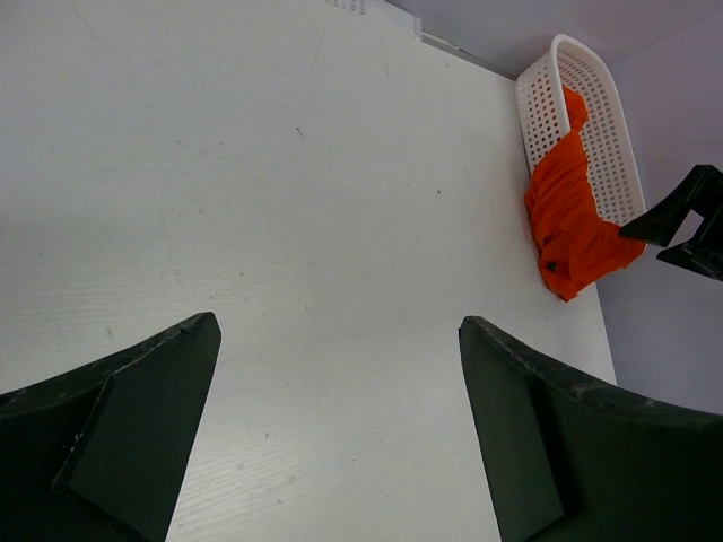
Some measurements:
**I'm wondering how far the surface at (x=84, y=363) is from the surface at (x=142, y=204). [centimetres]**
12.4 cm

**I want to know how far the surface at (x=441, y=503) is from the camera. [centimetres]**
47.2 cm

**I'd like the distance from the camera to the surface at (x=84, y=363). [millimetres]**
300 mm

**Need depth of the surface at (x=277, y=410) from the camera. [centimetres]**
37.9 cm

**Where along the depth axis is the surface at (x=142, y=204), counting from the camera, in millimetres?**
342 mm

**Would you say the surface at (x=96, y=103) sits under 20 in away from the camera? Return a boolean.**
true

